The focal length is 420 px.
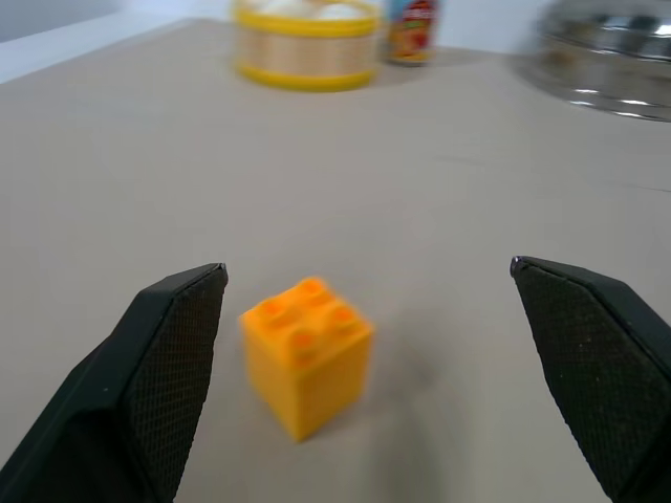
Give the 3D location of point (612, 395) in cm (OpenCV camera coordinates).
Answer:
(4.5, 2.4, 6.6)

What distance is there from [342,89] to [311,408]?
367 millimetres

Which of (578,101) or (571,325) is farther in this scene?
(578,101)

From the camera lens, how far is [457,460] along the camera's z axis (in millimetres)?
134

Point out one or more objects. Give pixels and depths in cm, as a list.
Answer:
- yellow-orange cube [306,354]: 12.6 cm

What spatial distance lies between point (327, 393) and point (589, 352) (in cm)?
8.5

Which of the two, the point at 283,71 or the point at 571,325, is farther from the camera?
the point at 283,71

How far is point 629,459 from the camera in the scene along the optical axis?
0.206 ft

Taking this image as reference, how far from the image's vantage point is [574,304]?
77 millimetres

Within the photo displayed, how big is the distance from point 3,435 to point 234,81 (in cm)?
41.1

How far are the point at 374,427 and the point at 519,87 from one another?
488mm

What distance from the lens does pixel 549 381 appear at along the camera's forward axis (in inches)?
3.34

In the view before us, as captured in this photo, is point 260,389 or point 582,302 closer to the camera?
point 582,302

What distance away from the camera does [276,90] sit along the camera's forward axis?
436 millimetres

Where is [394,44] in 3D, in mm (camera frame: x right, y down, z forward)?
(69, -243, 481)

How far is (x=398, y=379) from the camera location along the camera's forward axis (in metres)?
0.160

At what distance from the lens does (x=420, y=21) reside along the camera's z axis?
0.460 meters

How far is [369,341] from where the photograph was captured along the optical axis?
136 millimetres
